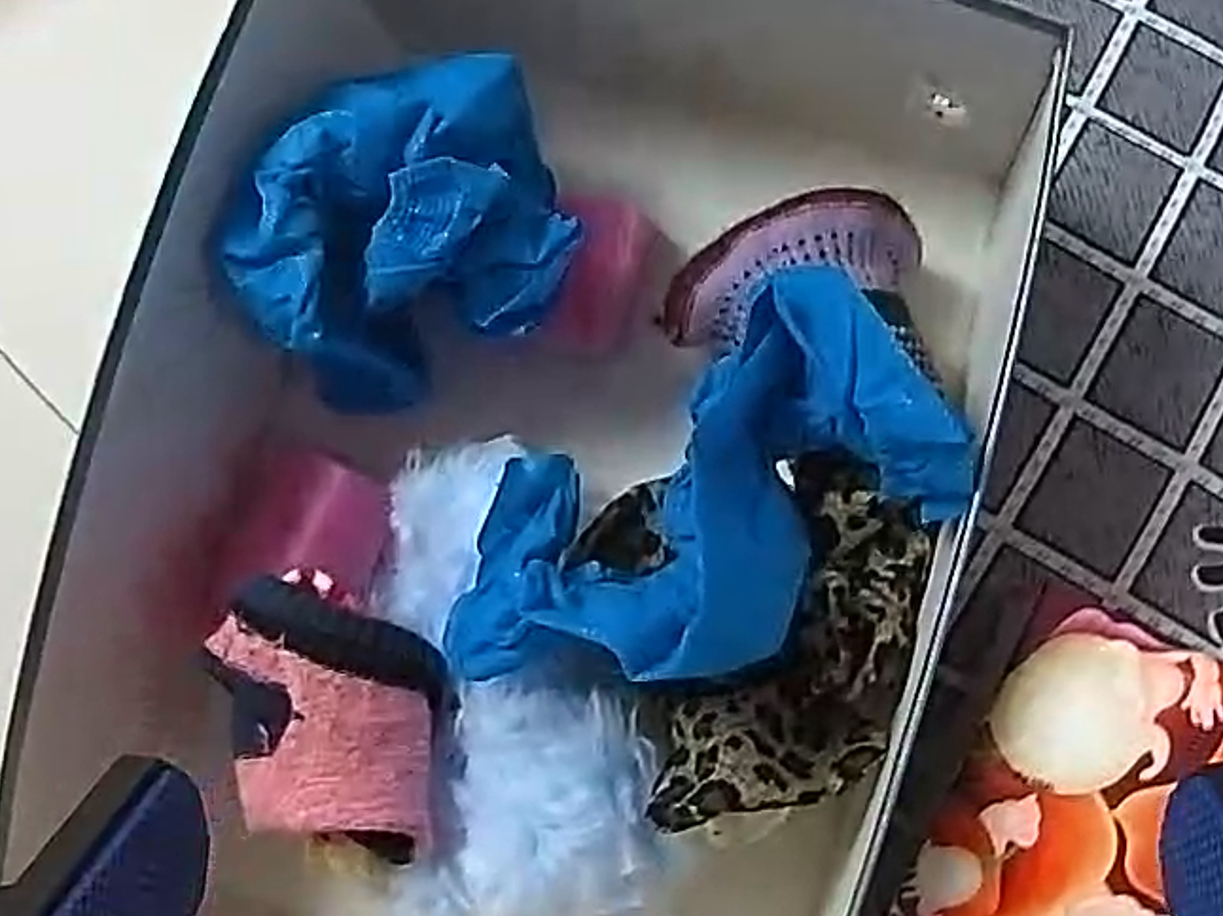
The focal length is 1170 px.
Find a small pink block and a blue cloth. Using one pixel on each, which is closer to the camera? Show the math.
Small pink block: pixel (601, 298), depth ≈ 32.6 cm
Blue cloth: pixel (813, 375), depth ≈ 26.1 cm
Compare the depths: 26.1 < 32.6
Answer: blue cloth
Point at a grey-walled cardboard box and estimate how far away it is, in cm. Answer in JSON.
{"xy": [707, 67], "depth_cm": 32.4}
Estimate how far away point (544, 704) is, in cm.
26.3
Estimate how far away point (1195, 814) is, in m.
0.102
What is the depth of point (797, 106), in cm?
33.1
